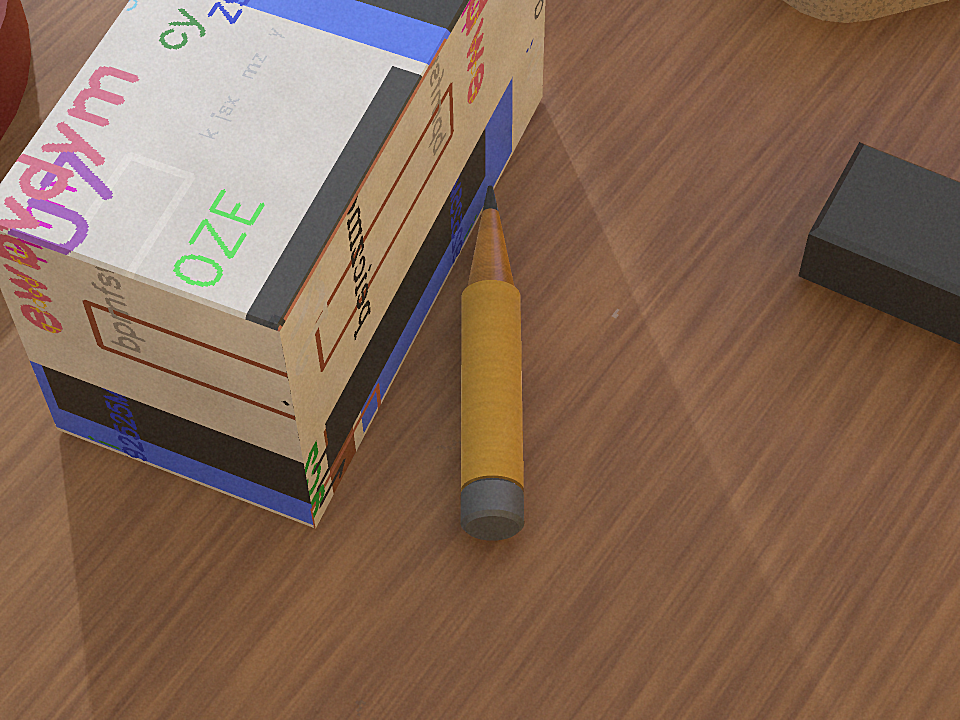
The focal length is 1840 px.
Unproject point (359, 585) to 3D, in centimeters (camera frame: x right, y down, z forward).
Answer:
(-2.5, 4.6, 37.9)

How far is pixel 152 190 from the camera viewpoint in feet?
1.10

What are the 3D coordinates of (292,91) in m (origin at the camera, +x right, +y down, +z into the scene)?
(-0.036, -0.051, 0.349)

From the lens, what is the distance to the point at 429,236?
1.288 feet

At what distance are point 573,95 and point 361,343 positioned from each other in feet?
0.36

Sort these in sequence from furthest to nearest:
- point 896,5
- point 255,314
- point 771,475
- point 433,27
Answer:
point 896,5, point 771,475, point 433,27, point 255,314

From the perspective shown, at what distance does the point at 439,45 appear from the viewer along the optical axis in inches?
13.99

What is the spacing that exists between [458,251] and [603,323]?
0.123 feet

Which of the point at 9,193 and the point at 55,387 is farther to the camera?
the point at 55,387

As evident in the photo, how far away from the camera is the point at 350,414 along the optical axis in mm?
381

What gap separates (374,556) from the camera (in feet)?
1.25

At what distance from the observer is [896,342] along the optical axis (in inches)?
16.11

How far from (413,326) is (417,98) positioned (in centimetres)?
6.8

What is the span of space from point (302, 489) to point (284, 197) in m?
0.07

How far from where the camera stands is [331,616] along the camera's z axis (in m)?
0.38

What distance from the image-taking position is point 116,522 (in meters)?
0.39

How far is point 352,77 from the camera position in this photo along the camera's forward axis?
351 mm

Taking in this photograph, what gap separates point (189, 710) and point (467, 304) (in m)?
0.11

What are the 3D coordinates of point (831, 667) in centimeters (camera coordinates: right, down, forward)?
(7.0, 6.2, 36.8)

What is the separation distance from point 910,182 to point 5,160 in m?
0.21

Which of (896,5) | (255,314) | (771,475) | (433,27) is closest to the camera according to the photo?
(255,314)

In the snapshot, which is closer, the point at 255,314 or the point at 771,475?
the point at 255,314

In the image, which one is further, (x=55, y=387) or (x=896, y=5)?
(x=896, y=5)
